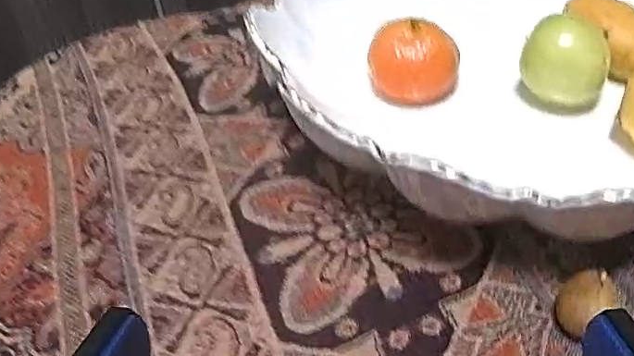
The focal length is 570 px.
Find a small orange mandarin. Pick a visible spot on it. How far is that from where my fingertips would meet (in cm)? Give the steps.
Where the fingertips would meet: at (363, 304), depth ≈ 13.1 cm
Small orange mandarin: at (414, 61), depth ≈ 27.8 cm
Forward = object depth - fingertip depth = 27.8 - 13.1 = 14.7 cm
Right of the fingertips ≈ 2.5 cm
Down from the fingertips ≈ -8.1 cm
Distance = sqrt(forward^2 + right^2 + down^2) = sqrt(14.7^2 + 2.5^2 + (-8.1)^2) = 17.0 cm
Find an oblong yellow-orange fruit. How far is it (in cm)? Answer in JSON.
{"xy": [618, 28], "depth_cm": 28.6}
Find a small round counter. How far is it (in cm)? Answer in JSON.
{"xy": [21, 228], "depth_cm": 25.7}
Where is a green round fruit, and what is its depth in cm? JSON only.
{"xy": [565, 61], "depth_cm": 26.1}
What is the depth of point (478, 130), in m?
0.282
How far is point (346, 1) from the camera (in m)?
0.323
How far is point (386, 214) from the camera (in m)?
0.257
